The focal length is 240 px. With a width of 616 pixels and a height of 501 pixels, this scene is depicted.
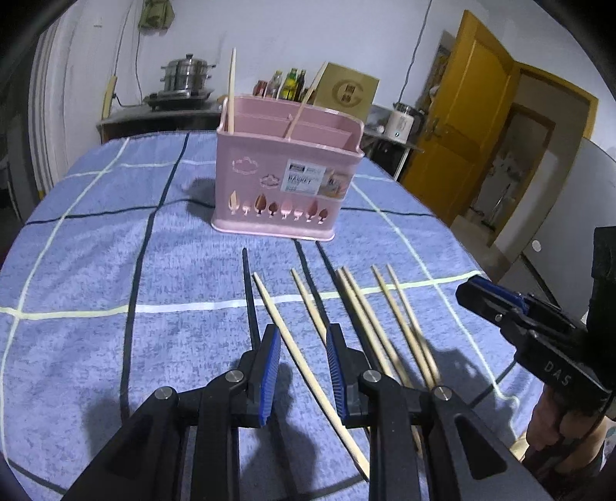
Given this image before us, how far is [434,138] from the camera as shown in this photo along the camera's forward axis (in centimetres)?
121.3

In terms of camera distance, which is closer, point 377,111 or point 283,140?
point 283,140

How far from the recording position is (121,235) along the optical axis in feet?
0.643

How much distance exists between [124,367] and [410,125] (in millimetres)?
1498

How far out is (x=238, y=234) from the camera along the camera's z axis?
251mm

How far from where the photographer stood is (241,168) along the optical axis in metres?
0.205

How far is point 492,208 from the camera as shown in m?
2.928

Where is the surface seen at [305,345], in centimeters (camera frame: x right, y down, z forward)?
(0.0, 5.9, 17.7)

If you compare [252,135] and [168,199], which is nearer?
[252,135]

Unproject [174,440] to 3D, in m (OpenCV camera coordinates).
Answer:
(-0.040, 0.053, 0.050)

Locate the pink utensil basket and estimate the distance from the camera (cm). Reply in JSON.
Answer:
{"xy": [289, 181], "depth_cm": 22.2}

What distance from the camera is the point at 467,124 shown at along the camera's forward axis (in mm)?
1146

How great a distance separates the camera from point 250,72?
3.486 ft

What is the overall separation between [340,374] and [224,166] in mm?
203

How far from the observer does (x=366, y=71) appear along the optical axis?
3.774 feet

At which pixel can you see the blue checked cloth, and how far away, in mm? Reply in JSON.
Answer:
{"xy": [116, 270], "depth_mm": 169}

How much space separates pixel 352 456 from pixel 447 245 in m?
0.364

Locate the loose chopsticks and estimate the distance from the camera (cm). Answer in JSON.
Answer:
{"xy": [308, 370], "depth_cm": 16.1}

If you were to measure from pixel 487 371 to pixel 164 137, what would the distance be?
2.310ft

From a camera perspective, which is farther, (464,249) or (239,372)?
(464,249)
